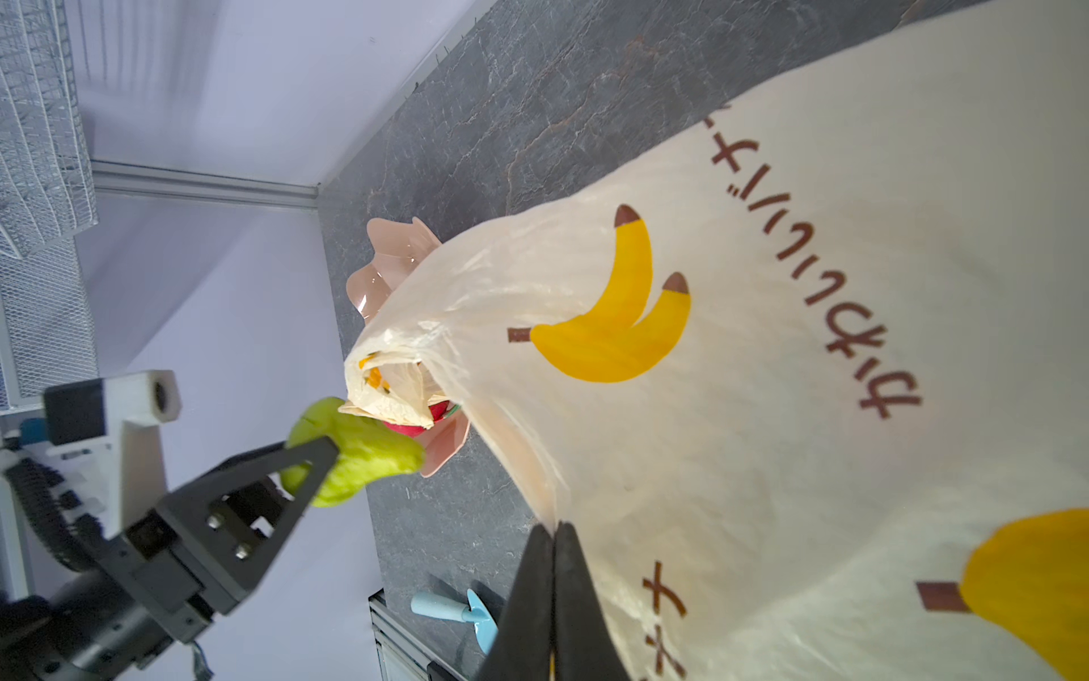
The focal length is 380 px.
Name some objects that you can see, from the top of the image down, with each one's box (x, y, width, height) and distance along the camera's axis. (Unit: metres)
pink scalloped bowl: [345, 217, 126, 260], 0.413 m
light blue toy shovel: [411, 589, 87, 66], 0.513 m

